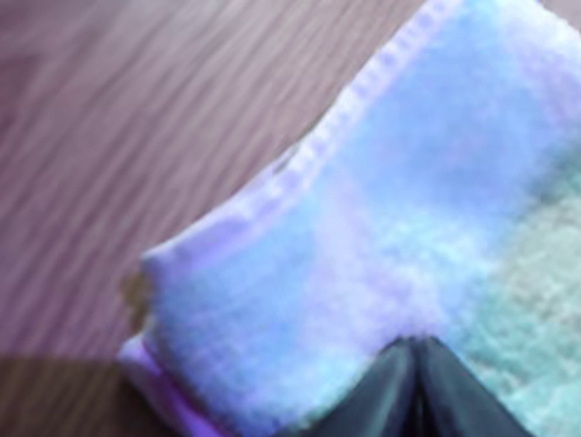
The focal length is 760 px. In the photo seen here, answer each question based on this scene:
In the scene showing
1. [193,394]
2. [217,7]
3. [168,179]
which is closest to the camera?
[193,394]

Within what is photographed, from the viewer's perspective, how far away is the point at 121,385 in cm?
12.7

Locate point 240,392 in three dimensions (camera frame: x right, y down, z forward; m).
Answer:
(-0.008, 0.027, 0.123)

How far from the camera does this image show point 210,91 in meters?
0.160

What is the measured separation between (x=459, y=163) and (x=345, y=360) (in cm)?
4.8

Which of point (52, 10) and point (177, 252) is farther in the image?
point (52, 10)

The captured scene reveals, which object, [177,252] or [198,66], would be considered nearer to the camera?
[177,252]

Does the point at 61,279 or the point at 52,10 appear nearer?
the point at 61,279

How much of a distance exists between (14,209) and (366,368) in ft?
0.220

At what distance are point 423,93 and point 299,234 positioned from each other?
1.67 inches

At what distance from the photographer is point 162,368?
12.6 cm

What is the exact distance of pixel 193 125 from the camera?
0.155 meters

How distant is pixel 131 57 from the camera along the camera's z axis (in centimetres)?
16.1

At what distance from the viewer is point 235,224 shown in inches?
5.39

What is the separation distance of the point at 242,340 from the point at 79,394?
0.026 metres

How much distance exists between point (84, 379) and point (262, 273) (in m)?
0.032

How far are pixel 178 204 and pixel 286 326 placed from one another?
3.3 centimetres

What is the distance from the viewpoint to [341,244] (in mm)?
140

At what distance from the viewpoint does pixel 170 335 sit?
0.127 metres

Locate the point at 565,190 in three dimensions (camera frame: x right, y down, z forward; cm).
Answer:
(5.7, -0.6, 15.1)

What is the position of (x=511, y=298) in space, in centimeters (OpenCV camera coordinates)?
(4.2, 1.5, 14.0)

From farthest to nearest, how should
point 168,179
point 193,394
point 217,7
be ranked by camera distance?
point 217,7
point 168,179
point 193,394

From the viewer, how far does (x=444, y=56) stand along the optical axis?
15.8 centimetres
